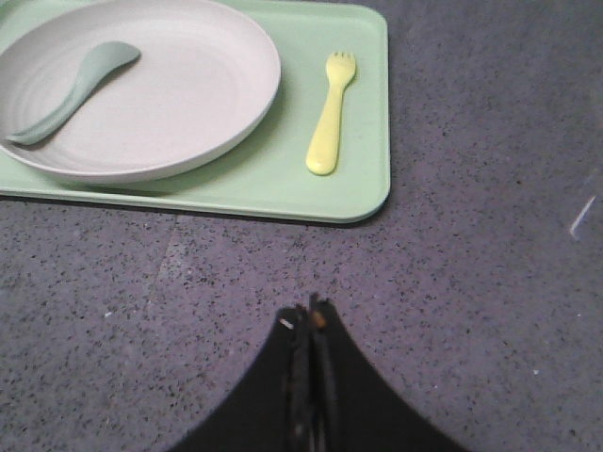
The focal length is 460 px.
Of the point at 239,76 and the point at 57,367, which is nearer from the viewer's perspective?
the point at 57,367

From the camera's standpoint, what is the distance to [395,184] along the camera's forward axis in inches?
13.01

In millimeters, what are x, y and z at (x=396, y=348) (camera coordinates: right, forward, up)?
(53, 253, -73)

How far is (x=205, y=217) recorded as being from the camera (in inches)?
12.24

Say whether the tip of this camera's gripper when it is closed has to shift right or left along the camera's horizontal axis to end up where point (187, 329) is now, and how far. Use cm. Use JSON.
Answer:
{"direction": "left", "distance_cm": 6.5}

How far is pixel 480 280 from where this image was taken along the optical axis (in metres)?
0.281

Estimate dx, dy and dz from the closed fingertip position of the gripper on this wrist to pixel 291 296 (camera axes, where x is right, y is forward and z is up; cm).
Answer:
(-0.7, 15.6, -1.6)

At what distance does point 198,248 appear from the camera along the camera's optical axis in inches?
11.59

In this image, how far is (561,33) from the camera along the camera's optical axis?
457 millimetres

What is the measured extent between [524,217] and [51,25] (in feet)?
1.331

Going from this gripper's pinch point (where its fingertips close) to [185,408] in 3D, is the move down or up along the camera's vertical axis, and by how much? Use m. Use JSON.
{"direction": "down", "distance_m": 0.064}

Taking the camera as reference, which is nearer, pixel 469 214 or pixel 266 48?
pixel 469 214

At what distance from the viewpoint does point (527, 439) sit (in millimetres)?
225

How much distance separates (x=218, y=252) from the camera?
0.957 feet

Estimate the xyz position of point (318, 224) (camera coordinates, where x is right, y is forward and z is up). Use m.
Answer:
(0.014, 0.308, -0.006)

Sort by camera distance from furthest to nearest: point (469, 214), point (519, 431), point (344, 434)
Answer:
point (469, 214) → point (519, 431) → point (344, 434)

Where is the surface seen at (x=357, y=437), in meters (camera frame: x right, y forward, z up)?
(0.008, 0.063, -0.030)

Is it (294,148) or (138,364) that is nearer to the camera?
(138,364)

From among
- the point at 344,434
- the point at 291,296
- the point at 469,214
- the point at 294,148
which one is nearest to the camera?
the point at 344,434

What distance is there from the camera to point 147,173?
0.293 metres

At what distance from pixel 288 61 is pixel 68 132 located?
194 millimetres

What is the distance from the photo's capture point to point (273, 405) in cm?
7.2

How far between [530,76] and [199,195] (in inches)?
12.14

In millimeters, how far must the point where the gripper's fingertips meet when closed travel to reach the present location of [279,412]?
47

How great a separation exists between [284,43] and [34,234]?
270 mm

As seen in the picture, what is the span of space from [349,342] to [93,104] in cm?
35.6

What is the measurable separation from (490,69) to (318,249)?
0.253m
